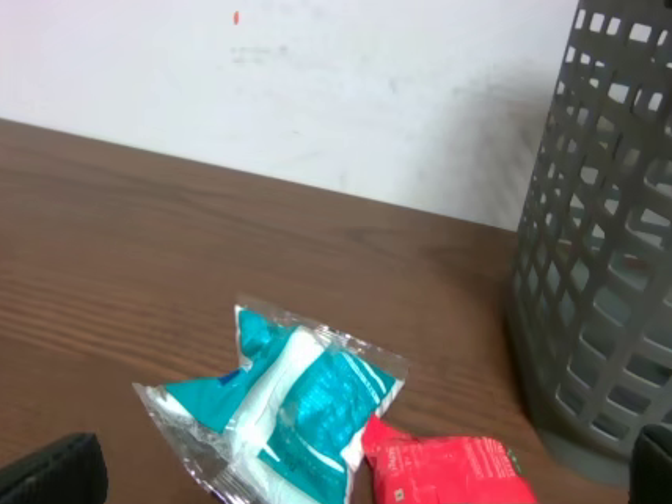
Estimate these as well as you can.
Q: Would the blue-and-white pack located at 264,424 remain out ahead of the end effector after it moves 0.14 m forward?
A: no
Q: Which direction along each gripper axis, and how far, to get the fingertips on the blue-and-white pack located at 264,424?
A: 36 mm to the left, 84 mm down, 105 mm forward
